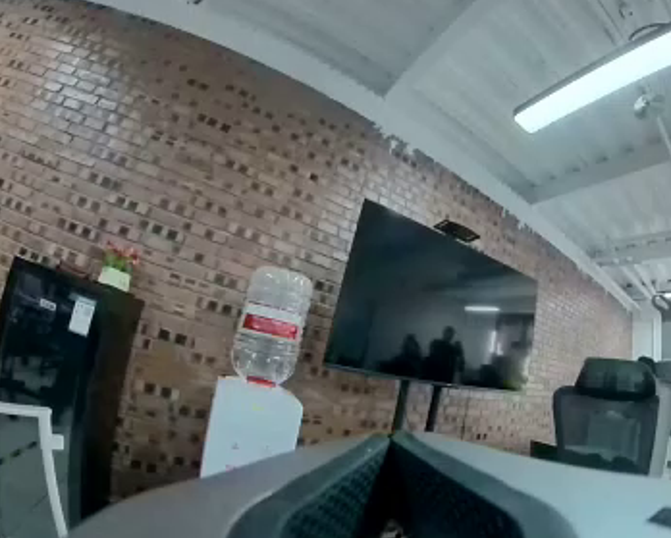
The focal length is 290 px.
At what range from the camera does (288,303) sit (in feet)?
3.684

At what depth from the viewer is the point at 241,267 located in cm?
144.4

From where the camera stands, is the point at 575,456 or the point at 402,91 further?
the point at 402,91

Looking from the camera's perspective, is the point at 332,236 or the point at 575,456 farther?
the point at 332,236

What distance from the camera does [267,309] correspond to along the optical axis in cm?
109.1

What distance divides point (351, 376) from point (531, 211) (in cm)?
237.8

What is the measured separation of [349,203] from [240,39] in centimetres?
127.9

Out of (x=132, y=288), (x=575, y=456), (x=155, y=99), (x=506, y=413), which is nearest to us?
(x=575, y=456)

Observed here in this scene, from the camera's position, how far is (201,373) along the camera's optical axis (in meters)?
1.297

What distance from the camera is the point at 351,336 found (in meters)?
1.166

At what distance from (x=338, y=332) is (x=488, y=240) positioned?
1650 mm

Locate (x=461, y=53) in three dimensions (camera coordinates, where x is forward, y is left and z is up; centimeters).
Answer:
(160.0, -78.1, 148.7)

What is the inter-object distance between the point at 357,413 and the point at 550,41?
8.429ft

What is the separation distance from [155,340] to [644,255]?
508.3cm

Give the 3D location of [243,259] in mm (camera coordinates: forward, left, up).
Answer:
(1451, 451, 49)

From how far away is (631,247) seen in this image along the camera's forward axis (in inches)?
107.28

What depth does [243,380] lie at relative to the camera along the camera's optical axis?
1086 mm

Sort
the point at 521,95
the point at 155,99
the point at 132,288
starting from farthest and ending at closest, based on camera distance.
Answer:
the point at 521,95 > the point at 155,99 > the point at 132,288

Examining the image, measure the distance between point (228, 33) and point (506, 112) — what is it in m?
2.059

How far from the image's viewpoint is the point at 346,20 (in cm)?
164.7

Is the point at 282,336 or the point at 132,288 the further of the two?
the point at 132,288

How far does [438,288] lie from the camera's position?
4.409 ft

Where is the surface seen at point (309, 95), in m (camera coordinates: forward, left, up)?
(1.722, 0.195, 1.087)
